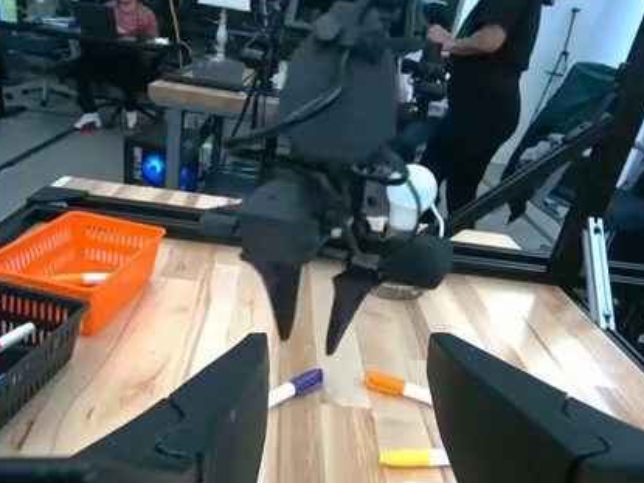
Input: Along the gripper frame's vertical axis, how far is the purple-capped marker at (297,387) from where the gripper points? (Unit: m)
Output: It's 0.180 m down.
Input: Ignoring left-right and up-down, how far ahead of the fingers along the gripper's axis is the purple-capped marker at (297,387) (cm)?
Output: It's 26.7 cm.
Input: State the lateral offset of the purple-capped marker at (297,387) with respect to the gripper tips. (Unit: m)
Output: 0.020 m left, roughly.
